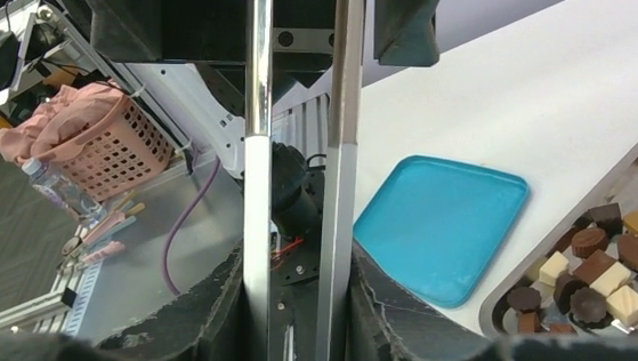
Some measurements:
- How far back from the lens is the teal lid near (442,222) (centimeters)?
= 60.1
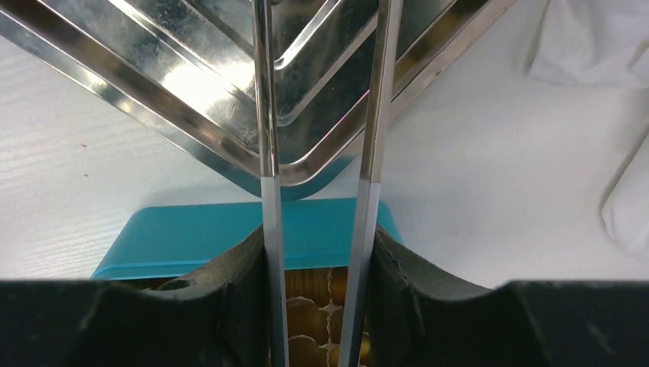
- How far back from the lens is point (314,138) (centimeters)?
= 20.0
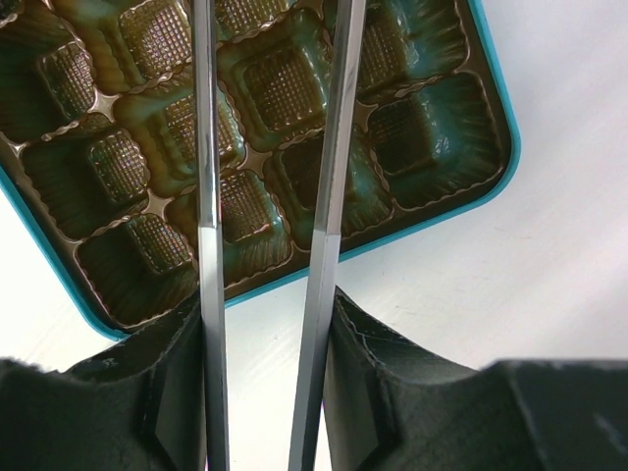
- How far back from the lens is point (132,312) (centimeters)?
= 17.7
